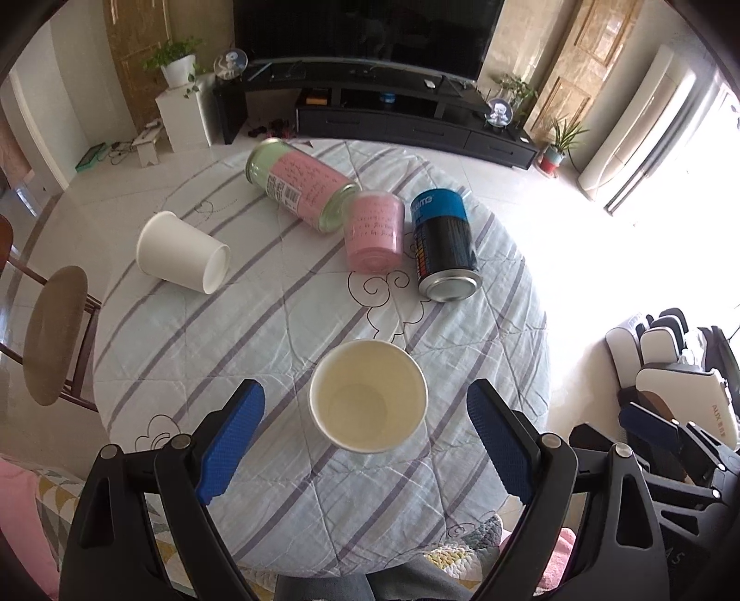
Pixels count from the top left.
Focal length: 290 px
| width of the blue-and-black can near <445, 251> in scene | 58 mm |
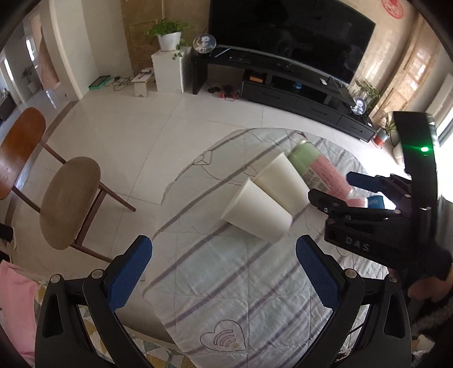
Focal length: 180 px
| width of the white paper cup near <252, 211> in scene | 57 mm |
